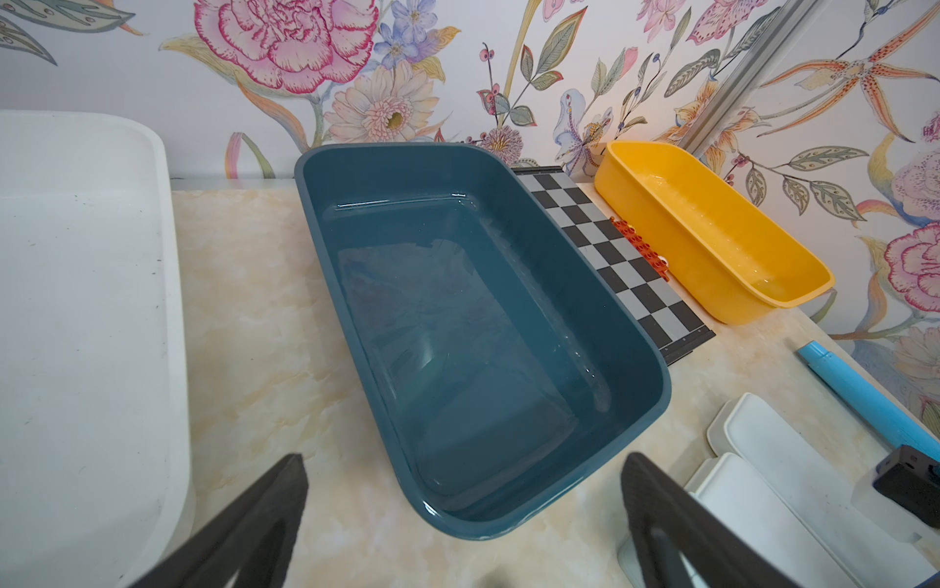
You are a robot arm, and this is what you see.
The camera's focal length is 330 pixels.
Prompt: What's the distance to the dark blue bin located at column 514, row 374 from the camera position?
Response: 316mm.

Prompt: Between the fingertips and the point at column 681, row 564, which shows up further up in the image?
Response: The fingertips.

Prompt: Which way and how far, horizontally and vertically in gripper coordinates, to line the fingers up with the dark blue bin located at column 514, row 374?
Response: 47mm right; 125mm down.

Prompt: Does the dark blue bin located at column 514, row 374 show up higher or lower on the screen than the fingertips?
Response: Higher.

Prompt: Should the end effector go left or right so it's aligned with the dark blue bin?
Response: Right.

